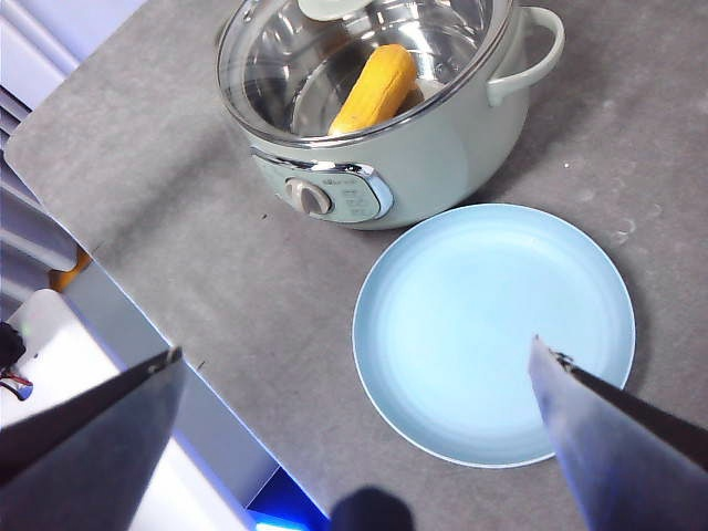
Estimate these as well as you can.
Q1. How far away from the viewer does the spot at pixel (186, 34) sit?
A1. 70.4cm, roughly.

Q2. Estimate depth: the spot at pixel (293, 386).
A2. About 41.6cm from the camera.

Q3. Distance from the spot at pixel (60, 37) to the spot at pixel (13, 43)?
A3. Around 10.7cm.

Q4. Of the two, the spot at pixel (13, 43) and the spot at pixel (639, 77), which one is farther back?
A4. The spot at pixel (13, 43) is the more distant one.

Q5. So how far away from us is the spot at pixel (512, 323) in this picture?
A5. About 37.8cm.

